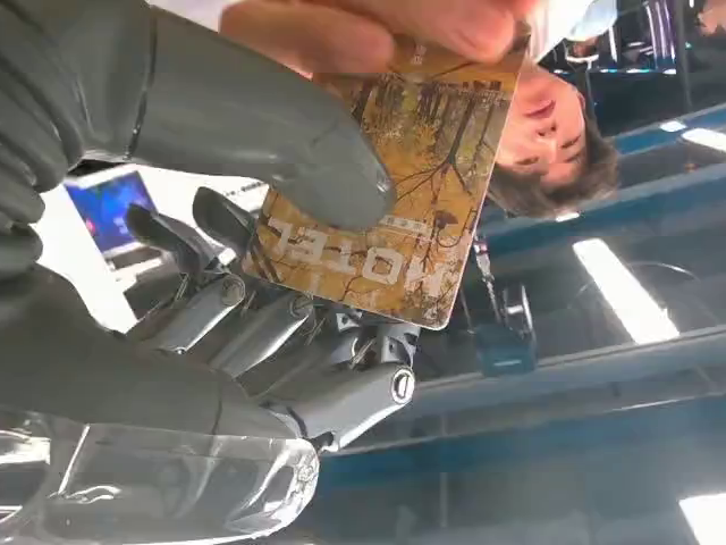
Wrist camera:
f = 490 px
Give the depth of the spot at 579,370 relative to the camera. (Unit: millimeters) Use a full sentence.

The spot at 579,370 sits 2351 mm from the camera.

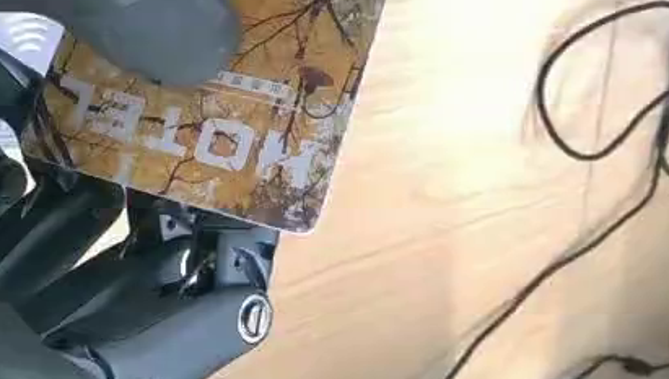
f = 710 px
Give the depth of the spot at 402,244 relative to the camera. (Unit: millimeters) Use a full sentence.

The spot at 402,244 sits 427 mm from the camera.

